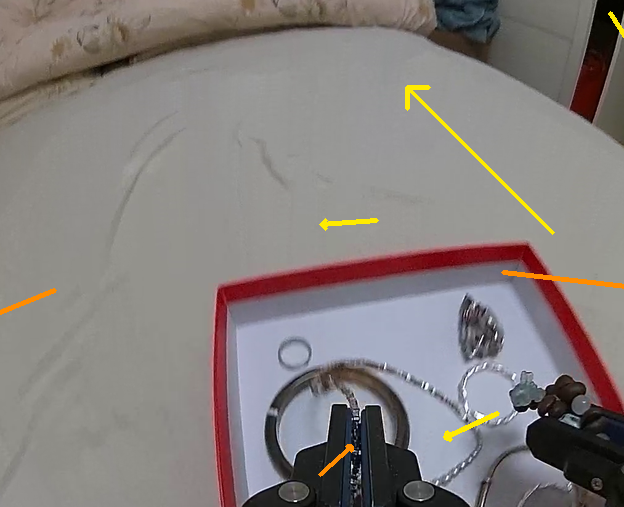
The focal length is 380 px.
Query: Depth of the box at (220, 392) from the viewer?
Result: It's roughly 6.9 inches from the lens.
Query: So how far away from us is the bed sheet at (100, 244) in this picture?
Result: Roughly 12.7 inches.
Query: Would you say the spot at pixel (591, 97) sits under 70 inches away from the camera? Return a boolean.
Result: True
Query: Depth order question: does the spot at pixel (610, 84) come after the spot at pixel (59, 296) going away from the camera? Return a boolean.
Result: True
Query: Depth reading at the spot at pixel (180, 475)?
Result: I'd say 6.7 inches.
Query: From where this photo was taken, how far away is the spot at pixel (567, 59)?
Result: 38.3 inches from the camera.
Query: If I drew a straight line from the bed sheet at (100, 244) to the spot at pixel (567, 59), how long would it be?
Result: I get 55.7 inches.
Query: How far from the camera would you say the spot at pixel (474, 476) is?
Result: Estimated at 6.1 inches.
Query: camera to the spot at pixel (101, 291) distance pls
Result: About 10.9 inches.
